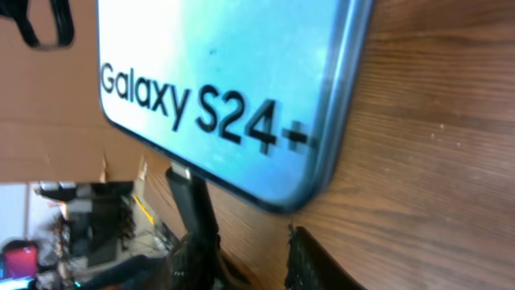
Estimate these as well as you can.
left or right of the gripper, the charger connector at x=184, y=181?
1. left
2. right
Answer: 1
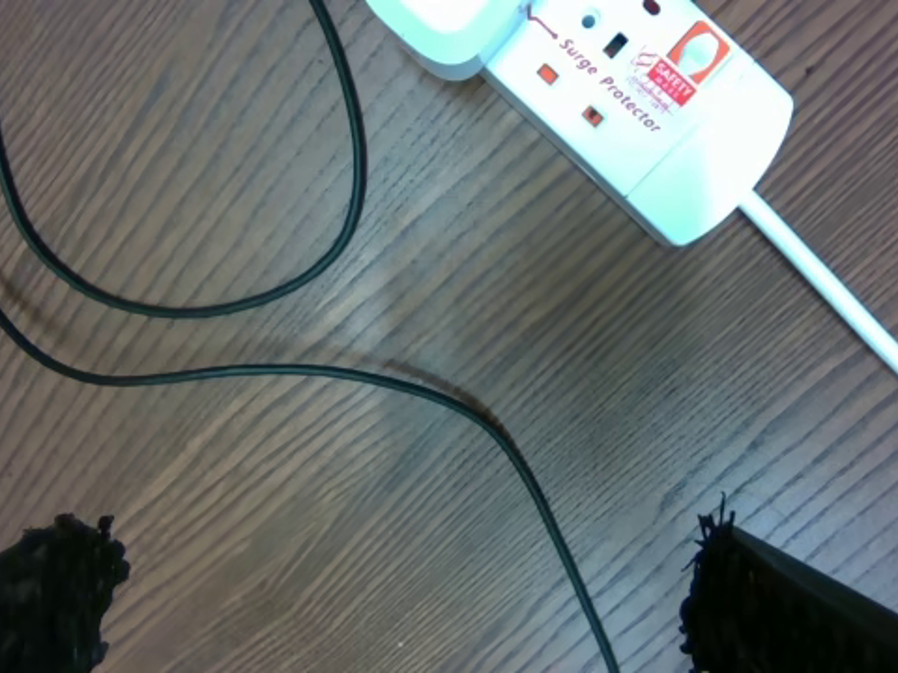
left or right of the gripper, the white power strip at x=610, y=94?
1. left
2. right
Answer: 2
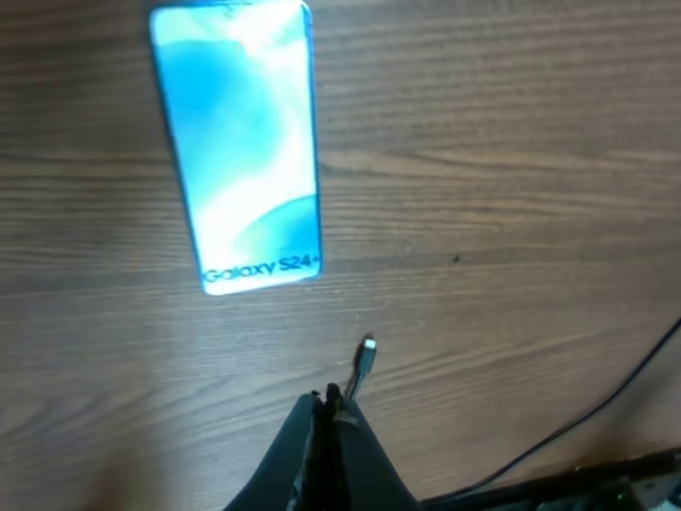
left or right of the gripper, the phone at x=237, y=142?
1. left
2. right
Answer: 1
